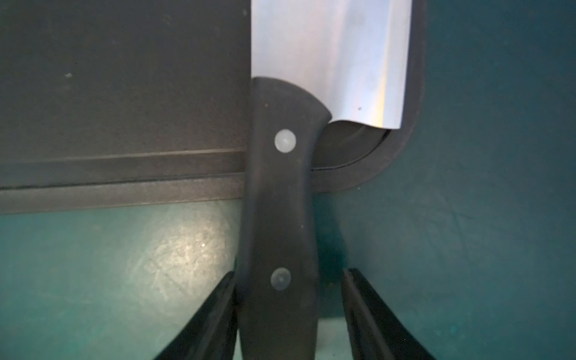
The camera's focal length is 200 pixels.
> Compute the depth of the black handle at pixel (280, 203) in camera coordinates. Give it in centimetres. No need to be exact.
7 centimetres.
> In the wrist cam, what up/down offset separates the end effector's pointing axis from the black handle at pixel (280, 203), in centimetres? No need to be exact.
5 centimetres up.
> Please report the distance between the fingertips and the board at pixel (124, 93). Give it in centimetres. No need to be exact.
11 centimetres.
